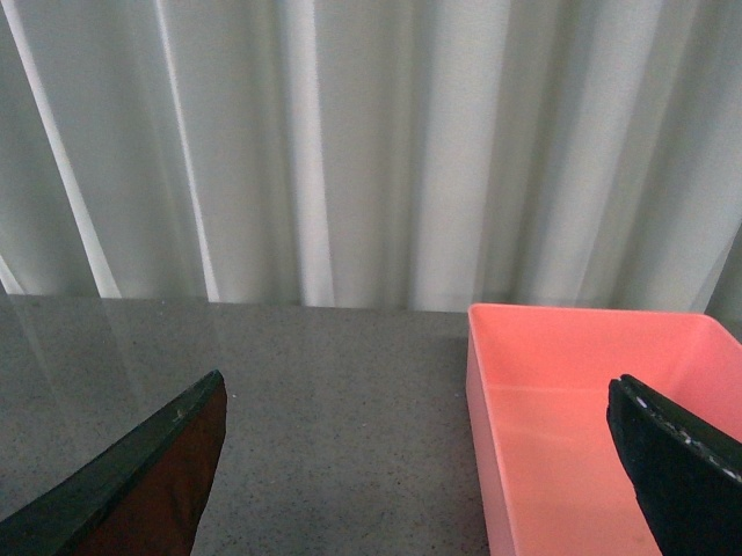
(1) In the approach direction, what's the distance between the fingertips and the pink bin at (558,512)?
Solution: Still 7 in.
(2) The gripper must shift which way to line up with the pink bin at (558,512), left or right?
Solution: Pretty sure it's right.
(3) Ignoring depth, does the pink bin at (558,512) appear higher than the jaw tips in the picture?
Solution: No.
